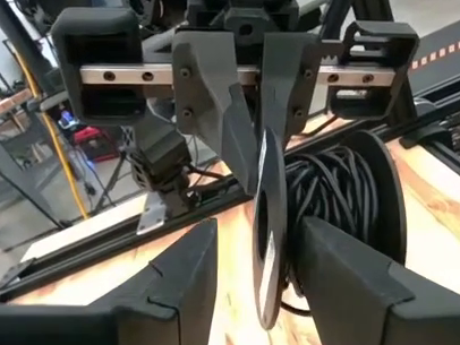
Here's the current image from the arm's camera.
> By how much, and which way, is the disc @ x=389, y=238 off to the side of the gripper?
38 mm to the right, more or less.
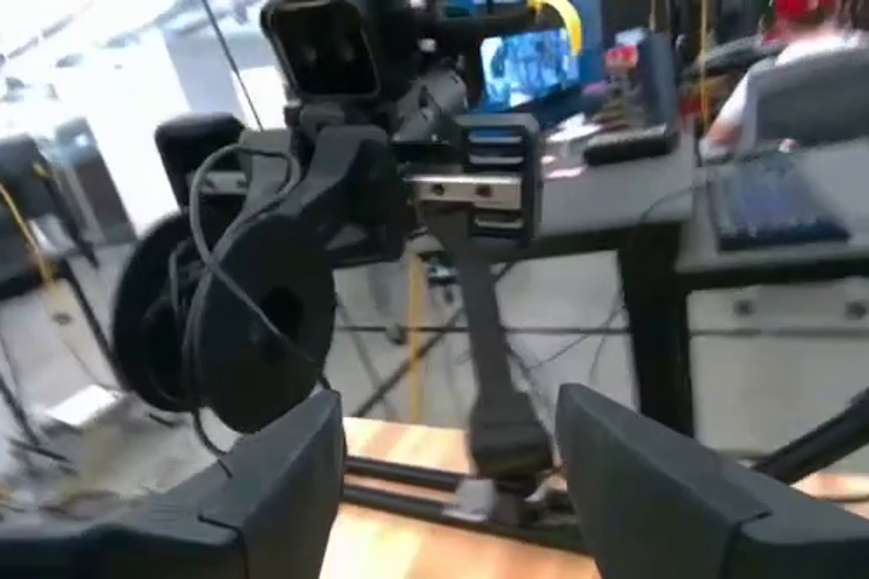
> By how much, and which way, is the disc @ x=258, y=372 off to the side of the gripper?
55 mm to the left, more or less.
